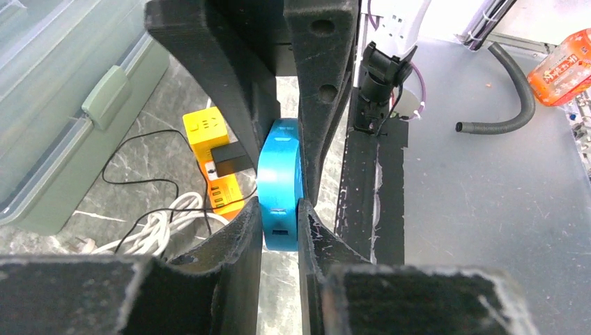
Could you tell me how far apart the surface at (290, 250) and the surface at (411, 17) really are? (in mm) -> 468 mm.
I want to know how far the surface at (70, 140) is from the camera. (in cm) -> 40.8 cm.
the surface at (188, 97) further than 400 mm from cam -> Yes.
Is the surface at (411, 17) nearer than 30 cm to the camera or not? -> No.
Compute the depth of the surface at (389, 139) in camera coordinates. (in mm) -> 600 mm.
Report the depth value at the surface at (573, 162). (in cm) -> 62.3 cm.
